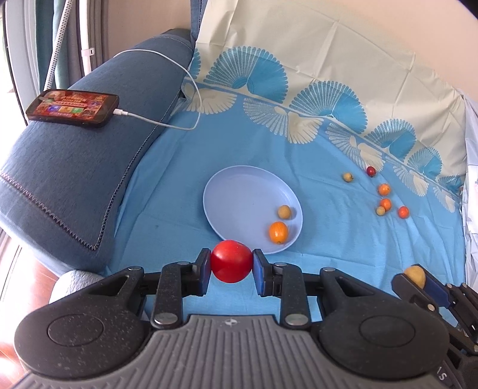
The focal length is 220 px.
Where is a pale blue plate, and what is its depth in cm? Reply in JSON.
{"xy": [239, 197], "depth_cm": 42.3}
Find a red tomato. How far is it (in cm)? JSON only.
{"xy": [231, 261], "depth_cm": 13.2}
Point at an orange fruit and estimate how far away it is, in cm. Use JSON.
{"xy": [278, 232], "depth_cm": 37.2}
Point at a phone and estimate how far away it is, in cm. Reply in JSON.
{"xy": [72, 108], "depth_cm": 24.2}
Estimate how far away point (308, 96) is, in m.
0.614
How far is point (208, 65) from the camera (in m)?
0.558
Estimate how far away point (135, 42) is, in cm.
69.0
